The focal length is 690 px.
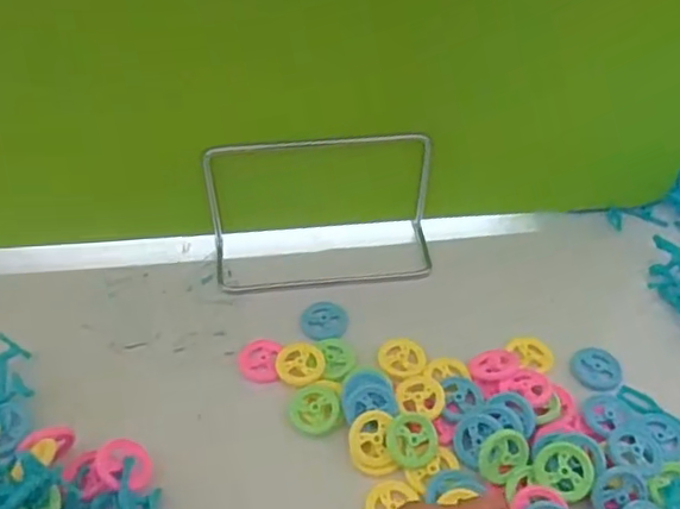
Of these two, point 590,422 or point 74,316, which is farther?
point 74,316

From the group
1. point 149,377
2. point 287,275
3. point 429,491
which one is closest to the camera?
point 429,491

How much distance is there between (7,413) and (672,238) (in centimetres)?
45.5

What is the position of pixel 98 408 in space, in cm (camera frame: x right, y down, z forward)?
(-14.0, 8.9, 39.8)

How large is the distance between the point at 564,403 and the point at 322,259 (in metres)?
0.187

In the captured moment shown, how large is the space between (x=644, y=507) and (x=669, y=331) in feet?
0.470

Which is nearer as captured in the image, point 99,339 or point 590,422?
point 590,422

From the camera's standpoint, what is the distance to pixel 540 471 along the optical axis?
36.5cm

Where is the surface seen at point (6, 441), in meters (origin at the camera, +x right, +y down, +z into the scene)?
(-0.186, 0.104, 0.382)

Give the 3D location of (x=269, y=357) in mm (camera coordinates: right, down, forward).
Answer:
(-44, 63, 424)

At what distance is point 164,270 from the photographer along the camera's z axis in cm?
48.1

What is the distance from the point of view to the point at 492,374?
16.30 inches

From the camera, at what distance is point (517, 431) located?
376 millimetres

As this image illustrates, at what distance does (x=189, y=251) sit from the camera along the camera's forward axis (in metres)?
0.497

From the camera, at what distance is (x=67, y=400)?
40.1cm

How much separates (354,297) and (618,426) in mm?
187

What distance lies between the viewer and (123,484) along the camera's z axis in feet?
1.143

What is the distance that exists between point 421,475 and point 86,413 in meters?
0.193

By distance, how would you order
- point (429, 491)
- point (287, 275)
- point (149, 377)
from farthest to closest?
point (287, 275)
point (149, 377)
point (429, 491)

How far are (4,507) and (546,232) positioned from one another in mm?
389

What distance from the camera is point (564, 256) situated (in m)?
0.499

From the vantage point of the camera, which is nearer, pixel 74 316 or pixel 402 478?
pixel 402 478

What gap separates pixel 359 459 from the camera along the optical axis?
1.237ft
